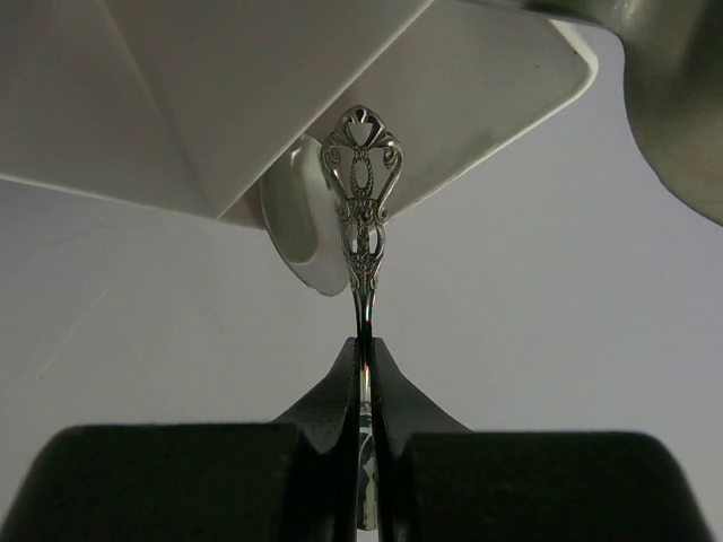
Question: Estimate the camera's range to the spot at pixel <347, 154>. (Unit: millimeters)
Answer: 127

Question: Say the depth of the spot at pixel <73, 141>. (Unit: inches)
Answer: 4

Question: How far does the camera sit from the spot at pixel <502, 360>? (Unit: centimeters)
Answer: 34

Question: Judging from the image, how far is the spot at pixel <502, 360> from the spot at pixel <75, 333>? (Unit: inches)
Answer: 11

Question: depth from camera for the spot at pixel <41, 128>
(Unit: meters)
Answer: 0.10

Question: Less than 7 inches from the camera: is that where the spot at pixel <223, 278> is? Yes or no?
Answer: No.

